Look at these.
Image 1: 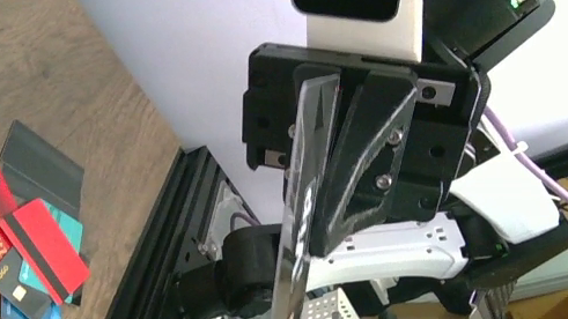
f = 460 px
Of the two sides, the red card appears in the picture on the left.
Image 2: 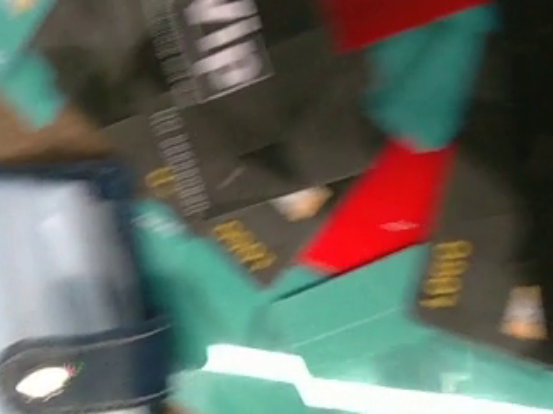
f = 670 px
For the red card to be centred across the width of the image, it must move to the left.
